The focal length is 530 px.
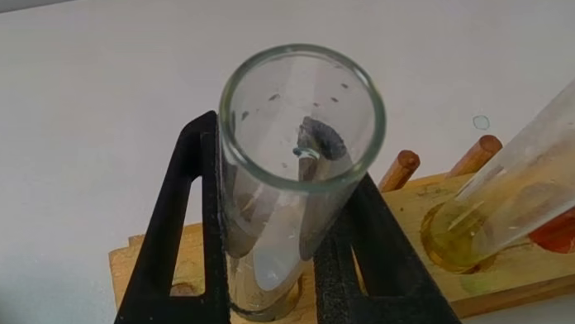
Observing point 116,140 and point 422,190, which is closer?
point 422,190

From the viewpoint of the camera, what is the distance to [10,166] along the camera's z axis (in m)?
0.256

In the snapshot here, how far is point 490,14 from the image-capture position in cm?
32.6

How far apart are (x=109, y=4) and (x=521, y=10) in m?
0.243

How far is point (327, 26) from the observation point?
312 mm

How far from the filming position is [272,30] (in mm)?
307

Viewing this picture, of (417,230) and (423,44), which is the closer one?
(417,230)

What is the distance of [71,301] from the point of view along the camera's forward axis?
23.1 centimetres

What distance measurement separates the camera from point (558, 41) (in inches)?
12.65

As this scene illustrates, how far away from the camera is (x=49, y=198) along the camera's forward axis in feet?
0.822

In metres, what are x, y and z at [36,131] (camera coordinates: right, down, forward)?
(-0.132, -0.016, 0.266)

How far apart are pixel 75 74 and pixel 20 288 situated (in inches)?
4.67

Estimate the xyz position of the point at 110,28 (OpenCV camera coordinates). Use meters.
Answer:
(-0.103, -0.078, 0.298)

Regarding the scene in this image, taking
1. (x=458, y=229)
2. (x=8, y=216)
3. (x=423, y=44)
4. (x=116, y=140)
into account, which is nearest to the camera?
(x=458, y=229)

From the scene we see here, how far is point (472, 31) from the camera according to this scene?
1.048 feet

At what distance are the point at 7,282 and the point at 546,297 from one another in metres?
0.241

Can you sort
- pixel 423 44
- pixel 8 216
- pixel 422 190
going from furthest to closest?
1. pixel 423 44
2. pixel 8 216
3. pixel 422 190

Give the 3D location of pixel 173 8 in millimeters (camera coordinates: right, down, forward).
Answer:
(-68, -91, 308)

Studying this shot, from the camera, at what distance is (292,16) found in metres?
0.313

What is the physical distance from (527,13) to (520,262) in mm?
211

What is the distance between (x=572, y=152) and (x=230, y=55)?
0.717 feet

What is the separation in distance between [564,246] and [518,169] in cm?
6.7

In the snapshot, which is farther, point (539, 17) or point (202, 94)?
point (539, 17)
